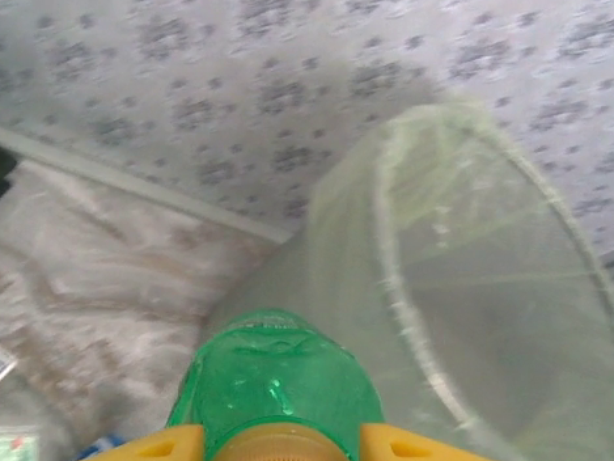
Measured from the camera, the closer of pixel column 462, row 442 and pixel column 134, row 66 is pixel column 462, row 442.
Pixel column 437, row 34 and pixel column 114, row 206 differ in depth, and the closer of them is pixel column 437, row 34.
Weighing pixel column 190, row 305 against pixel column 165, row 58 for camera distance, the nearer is pixel column 165, row 58.
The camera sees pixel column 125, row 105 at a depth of 0.484 m.
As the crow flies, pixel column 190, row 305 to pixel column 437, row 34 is 0.334 m.
